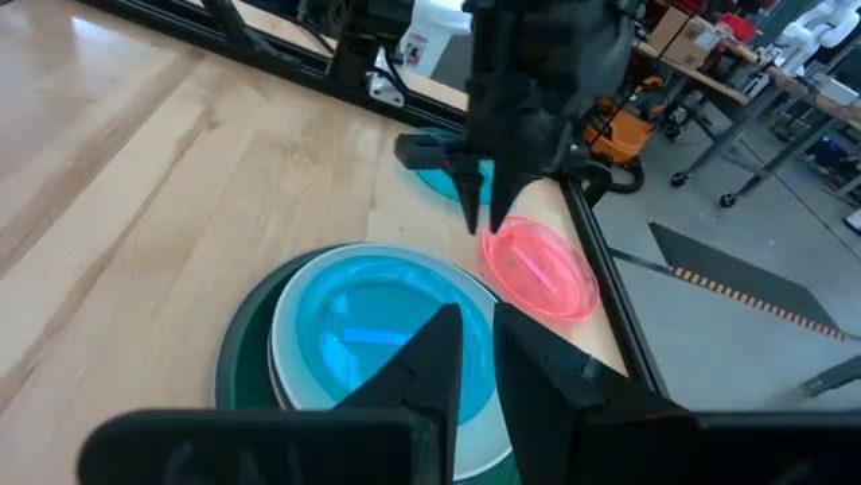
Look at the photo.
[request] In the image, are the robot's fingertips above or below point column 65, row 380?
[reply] above
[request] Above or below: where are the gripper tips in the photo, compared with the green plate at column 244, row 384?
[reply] above
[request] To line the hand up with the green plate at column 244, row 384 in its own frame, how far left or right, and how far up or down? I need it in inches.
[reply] left 4.8 in, then down 4.4 in
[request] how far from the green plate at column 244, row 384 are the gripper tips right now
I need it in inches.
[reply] 7.9 in
